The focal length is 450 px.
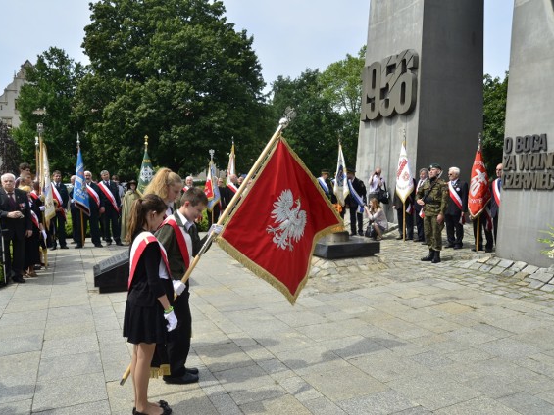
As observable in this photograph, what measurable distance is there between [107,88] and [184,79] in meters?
5.49

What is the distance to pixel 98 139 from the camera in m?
30.2

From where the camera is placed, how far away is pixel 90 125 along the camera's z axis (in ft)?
107

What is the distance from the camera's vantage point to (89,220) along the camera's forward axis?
13114mm

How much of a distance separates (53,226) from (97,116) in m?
21.5

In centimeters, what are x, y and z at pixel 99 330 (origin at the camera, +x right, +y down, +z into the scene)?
(-224, 155, 564)

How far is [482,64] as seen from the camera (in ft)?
49.0

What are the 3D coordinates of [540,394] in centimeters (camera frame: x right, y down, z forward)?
(229, 163, 390)

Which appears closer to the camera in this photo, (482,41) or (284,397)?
(284,397)

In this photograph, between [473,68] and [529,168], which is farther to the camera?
[473,68]

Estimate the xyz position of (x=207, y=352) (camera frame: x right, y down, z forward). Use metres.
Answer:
(-0.77, 1.60, 4.93)

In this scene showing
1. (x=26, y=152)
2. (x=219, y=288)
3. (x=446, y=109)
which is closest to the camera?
(x=219, y=288)

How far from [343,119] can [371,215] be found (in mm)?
35806

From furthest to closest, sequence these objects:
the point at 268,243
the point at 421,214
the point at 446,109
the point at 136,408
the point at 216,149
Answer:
the point at 216,149 > the point at 446,109 > the point at 421,214 > the point at 268,243 > the point at 136,408

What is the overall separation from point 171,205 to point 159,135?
2586cm

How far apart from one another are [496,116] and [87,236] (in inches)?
1144

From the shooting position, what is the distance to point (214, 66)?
30109 millimetres

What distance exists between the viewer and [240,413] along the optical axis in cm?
360

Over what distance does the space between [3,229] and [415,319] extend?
7.27 m

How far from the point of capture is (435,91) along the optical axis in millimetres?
14391

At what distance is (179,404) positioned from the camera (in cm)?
376

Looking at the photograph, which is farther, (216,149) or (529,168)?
(216,149)

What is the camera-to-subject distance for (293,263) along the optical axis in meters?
4.85
